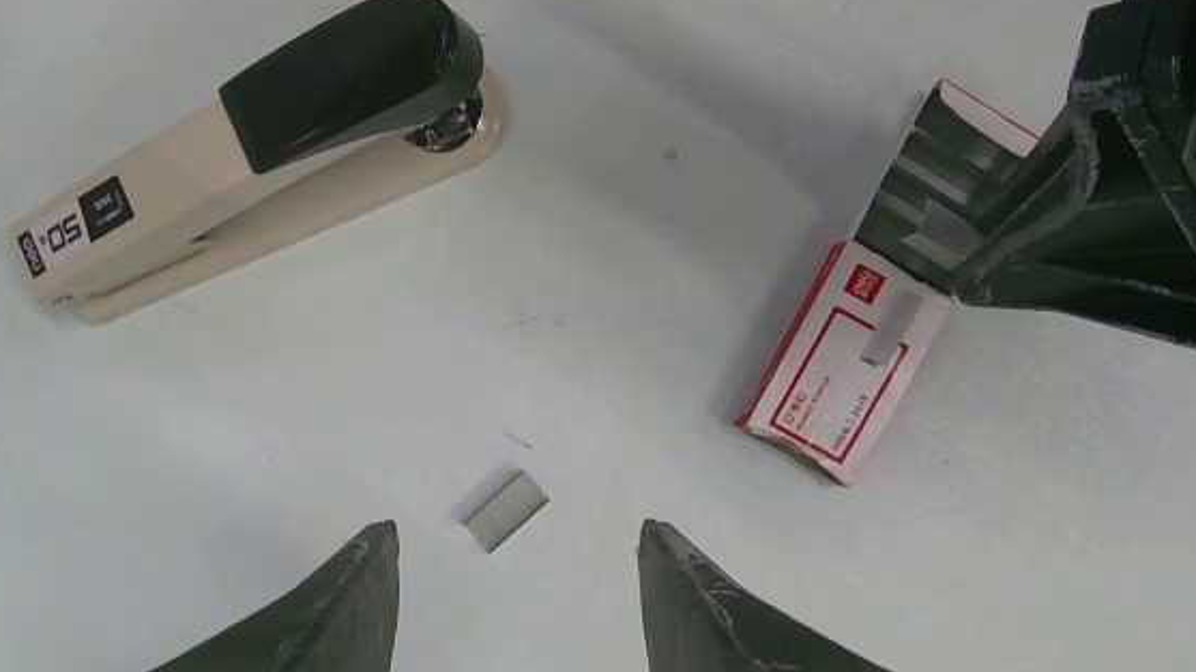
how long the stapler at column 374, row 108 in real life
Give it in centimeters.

I make the stapler at column 374, row 108 about 14.5 cm.

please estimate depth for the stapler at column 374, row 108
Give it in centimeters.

Approximately 21.1 cm.

